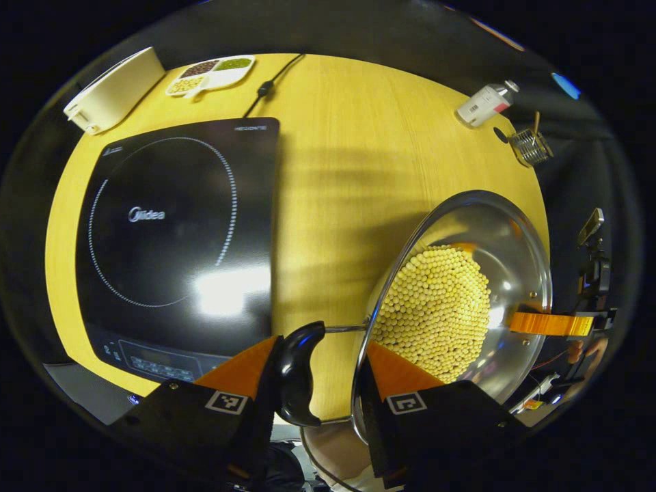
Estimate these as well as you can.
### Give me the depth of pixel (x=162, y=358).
It's about 14.9 centimetres away.

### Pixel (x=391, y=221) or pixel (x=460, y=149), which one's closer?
Should be pixel (x=391, y=221).

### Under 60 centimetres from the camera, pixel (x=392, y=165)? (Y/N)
Y

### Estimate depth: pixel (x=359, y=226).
I'd say 24.5 centimetres.

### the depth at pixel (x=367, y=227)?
24.7 centimetres, roughly.

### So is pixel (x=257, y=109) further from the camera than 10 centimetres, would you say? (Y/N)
Y

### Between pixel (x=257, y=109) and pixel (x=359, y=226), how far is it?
Straight line: 24.2 centimetres.

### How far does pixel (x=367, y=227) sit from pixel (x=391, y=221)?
My estimate is 3.4 centimetres.

